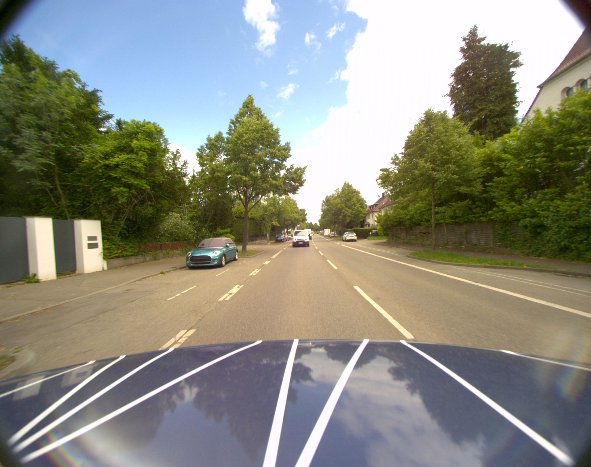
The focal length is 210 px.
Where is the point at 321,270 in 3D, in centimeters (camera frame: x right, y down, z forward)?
(109, 153, 913)

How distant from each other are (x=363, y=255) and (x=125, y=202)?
13.6 m

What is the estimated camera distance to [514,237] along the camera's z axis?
33.4ft

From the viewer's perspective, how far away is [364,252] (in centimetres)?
1584

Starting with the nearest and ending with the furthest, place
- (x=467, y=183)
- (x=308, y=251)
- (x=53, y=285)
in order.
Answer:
(x=53, y=285) → (x=467, y=183) → (x=308, y=251)

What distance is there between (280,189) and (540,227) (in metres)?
14.8

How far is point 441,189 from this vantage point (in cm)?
1177

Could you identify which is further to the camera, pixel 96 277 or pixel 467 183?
pixel 467 183

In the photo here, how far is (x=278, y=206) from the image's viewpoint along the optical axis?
101 feet

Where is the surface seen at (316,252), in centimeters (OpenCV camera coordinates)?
(164, 139, 1738)

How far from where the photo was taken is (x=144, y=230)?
34.8 ft

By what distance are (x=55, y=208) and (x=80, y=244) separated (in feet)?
8.49

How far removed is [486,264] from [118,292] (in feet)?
45.2

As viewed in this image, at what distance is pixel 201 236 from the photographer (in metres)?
17.8

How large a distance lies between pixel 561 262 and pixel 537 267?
1.47m

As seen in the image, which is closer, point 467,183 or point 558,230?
point 558,230

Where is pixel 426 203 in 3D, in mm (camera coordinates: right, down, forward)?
(10013, -2518, 15943)

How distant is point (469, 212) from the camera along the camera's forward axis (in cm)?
1269

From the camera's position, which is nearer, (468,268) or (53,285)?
(53,285)

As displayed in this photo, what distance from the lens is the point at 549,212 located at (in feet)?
28.4

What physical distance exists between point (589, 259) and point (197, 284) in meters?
13.9

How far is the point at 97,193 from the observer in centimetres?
892

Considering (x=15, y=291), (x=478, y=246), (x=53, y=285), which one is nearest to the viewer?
(x=15, y=291)
